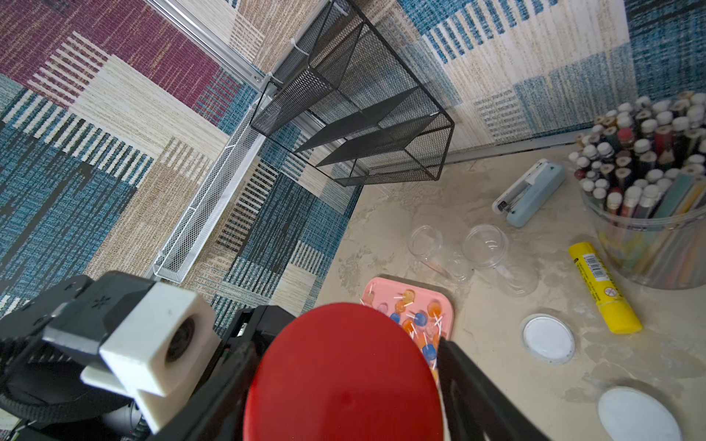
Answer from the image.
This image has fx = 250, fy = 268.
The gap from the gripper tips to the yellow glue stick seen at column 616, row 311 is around 33.9 centimetres.
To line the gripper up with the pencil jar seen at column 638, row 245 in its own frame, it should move 26.6 centimetres to the right and 3.5 centimetres down.
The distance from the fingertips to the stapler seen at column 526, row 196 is 41.1 centimetres.
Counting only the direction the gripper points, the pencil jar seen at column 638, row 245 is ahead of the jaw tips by 13.3 centimetres.
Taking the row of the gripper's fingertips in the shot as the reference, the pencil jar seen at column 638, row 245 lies above it.
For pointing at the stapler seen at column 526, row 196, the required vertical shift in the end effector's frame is down.
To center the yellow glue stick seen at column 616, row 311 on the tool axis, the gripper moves 28.8 centimetres to the right and 11.6 centimetres down.
